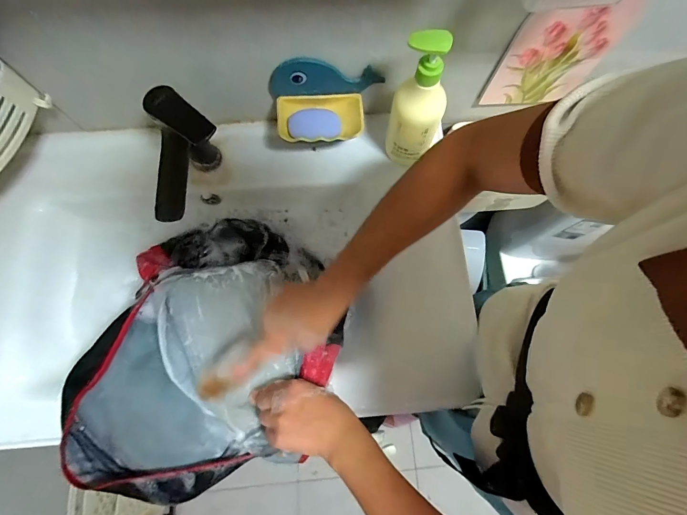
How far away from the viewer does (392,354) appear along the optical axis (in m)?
0.504

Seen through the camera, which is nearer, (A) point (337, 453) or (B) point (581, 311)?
(B) point (581, 311)

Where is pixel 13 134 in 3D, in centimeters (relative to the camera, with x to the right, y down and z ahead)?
(-43.1, -16.1, 44.4)

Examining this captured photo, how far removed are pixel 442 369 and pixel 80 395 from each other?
1.600 ft

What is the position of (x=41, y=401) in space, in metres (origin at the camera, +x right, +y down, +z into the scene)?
(-0.429, 0.205, 0.483)

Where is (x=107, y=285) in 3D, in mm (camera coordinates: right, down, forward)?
(-398, 47, 571)

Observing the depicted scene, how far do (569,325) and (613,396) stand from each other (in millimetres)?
57

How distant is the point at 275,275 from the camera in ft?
1.638

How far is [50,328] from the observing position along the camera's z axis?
0.523m

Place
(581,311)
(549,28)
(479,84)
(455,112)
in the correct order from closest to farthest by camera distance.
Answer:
1. (581,311)
2. (549,28)
3. (479,84)
4. (455,112)

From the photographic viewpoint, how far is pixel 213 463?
0.415 metres

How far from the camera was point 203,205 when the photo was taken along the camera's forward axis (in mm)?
586

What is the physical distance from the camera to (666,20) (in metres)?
0.443

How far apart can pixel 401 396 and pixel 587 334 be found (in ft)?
0.982

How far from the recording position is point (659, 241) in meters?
0.184

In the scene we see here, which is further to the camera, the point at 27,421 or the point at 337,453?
the point at 27,421

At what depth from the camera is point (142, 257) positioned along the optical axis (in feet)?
1.755

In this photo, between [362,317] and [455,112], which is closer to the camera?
[362,317]

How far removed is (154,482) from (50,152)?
0.522 m

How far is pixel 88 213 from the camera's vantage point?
568mm

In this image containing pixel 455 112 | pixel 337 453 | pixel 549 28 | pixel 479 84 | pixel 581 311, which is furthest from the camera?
pixel 455 112

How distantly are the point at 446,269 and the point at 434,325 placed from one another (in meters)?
0.086

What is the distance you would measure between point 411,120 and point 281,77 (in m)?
0.193
